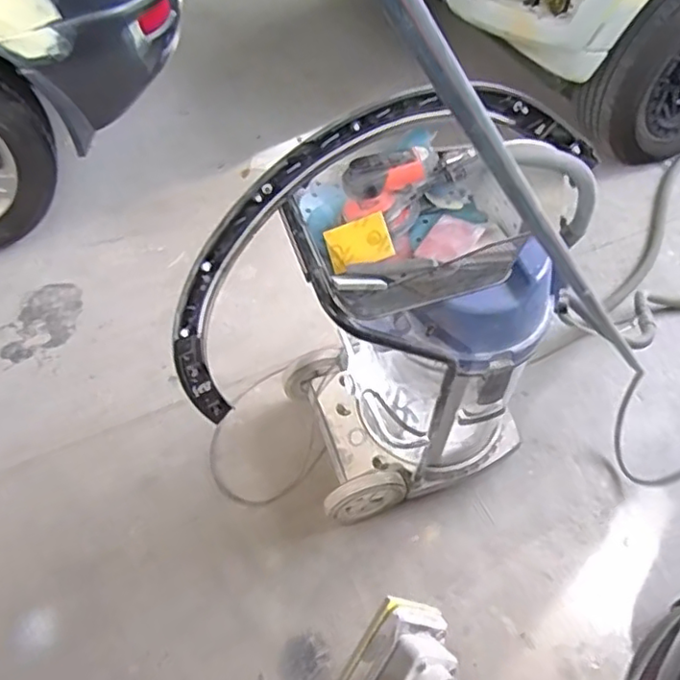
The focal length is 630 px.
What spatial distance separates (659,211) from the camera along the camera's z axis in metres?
2.14

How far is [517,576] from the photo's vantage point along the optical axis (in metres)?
1.45

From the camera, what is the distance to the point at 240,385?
5.512 ft

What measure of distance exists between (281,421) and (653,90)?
5.278 ft

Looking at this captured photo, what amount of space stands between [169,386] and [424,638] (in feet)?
4.29

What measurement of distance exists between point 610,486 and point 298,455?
77.4 cm

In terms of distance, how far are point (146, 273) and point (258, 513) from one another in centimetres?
81.0

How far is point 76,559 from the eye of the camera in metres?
1.42

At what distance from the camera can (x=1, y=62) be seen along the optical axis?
1.52m

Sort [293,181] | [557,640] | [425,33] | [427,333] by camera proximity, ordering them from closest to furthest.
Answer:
1. [425,33]
2. [293,181]
3. [427,333]
4. [557,640]

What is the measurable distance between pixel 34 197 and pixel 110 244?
23.8cm

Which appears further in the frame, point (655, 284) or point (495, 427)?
point (655, 284)

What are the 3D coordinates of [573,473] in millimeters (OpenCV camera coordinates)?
(585, 335, 1564)

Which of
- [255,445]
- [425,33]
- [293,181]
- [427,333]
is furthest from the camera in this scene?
[255,445]

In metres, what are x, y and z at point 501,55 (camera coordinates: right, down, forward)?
(0.554, -0.974, 2.139)

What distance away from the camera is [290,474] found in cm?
152.9

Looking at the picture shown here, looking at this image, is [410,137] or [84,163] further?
[84,163]

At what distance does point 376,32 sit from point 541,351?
1149 millimetres

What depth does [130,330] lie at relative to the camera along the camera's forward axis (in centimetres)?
174.4

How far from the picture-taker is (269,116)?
7.199 ft

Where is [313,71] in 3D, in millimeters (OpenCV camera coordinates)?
(-92, -937, 2183)

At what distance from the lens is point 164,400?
1.64 m

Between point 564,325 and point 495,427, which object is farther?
point 564,325
